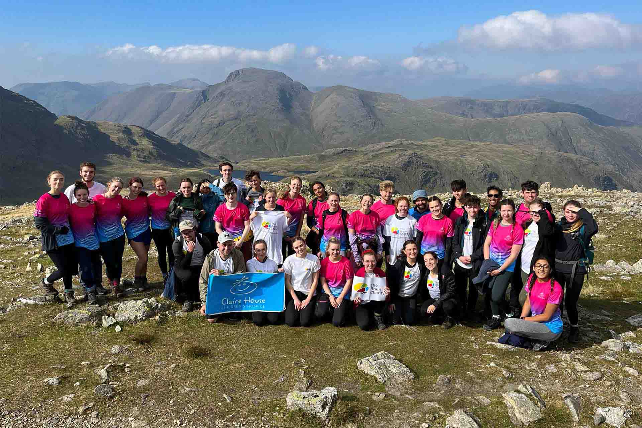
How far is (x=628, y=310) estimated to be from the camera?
426 inches

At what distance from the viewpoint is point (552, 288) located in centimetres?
823

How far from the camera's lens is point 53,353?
8.01 meters

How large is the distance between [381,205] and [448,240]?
2.15 metres

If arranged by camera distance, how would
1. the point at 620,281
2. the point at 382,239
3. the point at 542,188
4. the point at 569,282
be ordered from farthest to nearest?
the point at 542,188, the point at 620,281, the point at 382,239, the point at 569,282

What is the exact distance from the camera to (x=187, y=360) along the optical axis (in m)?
7.88

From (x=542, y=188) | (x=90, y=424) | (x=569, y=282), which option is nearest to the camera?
(x=90, y=424)

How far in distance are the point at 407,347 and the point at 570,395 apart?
3.01 meters

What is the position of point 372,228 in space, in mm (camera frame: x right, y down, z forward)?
(1387, 397, 10695)

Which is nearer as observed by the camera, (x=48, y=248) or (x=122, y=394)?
(x=122, y=394)

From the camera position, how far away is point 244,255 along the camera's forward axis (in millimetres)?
11180

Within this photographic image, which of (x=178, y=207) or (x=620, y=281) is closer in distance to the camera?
(x=178, y=207)

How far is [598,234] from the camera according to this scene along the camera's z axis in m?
20.9

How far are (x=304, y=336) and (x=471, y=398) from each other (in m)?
3.79

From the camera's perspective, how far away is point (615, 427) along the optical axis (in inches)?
238

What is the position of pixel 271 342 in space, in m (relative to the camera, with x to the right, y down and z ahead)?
(-1.10, 2.85, 8.88)

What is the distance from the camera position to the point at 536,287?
8422 millimetres

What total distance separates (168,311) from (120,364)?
2.49m

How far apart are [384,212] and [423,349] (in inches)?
155

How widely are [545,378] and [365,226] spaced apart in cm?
514

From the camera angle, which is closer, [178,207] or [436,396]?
[436,396]

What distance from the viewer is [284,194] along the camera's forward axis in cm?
1155

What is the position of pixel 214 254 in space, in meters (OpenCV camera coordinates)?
(-2.64, 1.02, 9.95)
